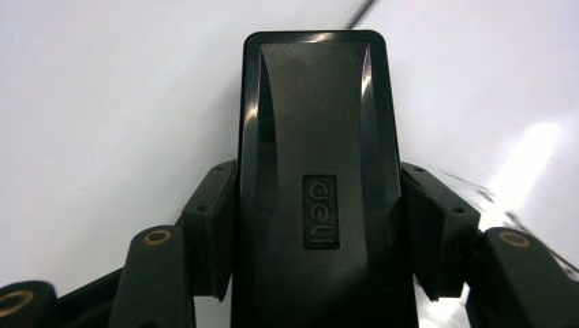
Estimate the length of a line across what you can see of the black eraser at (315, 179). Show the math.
True size ≈ 4.3 cm
Endpoints: (239, 179), (399, 179)
Size in the image = 399 - 239 = 160 px
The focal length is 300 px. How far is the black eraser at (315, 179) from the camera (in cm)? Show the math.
Depth = focal length · true size / size in the image = 300 · 4.3 / 160 = 8.1 cm
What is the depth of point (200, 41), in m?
0.147
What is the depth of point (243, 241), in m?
0.076
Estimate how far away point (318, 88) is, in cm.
8.7
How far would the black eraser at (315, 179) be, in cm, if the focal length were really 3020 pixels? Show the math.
Depth = focal length · true size / size in the image = 3020 · 4.3 / 160 = 81.2 cm
